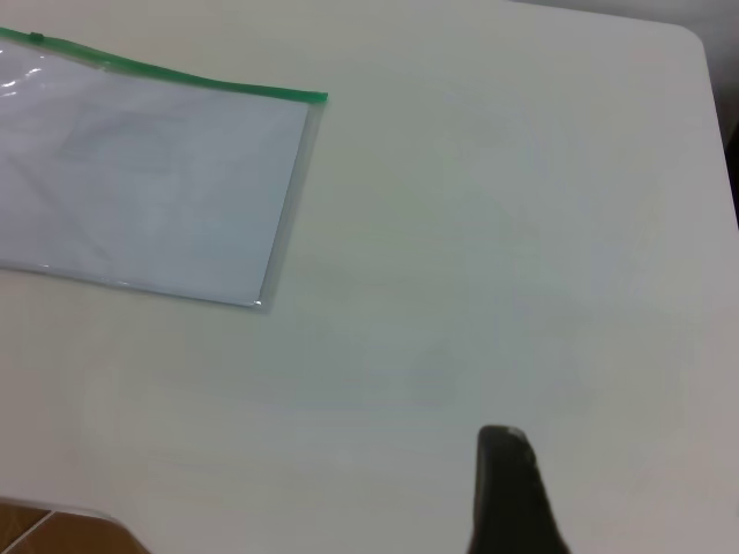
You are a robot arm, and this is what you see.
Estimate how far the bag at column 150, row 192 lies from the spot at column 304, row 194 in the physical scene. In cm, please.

Just about 12.4 centimeters.

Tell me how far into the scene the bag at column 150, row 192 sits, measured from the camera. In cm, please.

57.3 centimeters or so.

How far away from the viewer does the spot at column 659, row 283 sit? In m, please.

0.558 meters from the camera.

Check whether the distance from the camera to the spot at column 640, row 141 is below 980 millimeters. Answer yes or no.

Yes.

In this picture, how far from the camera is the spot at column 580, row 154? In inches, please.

I'd estimate 24.6 inches.

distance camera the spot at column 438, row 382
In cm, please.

50.1 centimeters.

